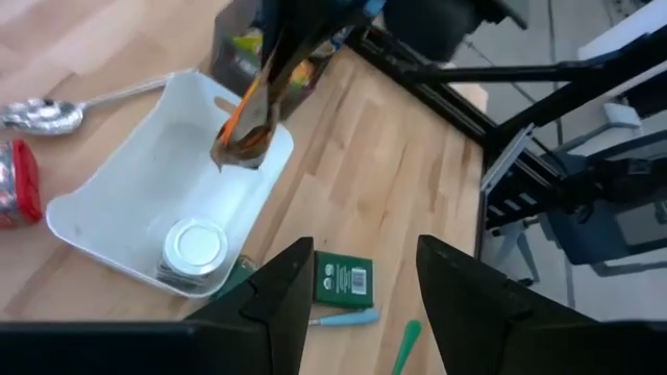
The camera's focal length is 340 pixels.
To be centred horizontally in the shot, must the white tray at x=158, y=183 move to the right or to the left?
Right.

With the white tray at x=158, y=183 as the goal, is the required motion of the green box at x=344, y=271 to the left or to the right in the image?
Left.

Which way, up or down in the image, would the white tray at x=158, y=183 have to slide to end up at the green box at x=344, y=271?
Down.

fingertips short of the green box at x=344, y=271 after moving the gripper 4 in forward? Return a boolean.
True

